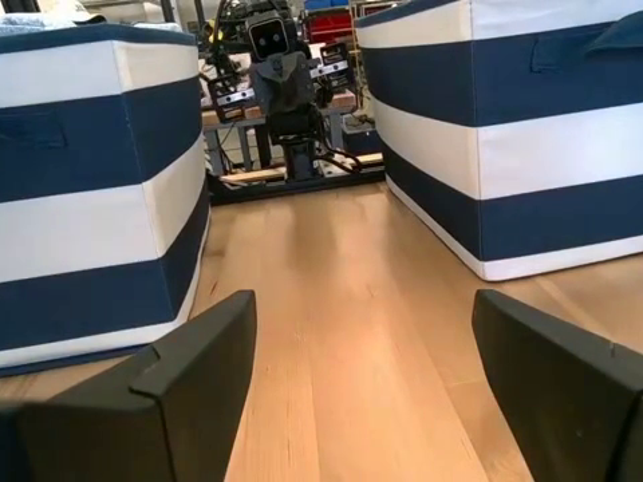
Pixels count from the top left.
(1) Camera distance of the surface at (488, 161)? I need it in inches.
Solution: 14.3 inches
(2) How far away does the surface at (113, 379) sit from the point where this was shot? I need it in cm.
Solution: 6.4 centimetres
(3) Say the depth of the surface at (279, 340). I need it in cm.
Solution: 37.7 centimetres
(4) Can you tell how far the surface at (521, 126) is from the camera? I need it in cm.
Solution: 35.0 centimetres
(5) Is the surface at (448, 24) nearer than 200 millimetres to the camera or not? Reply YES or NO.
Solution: NO
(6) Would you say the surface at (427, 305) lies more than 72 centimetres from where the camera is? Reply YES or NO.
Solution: NO
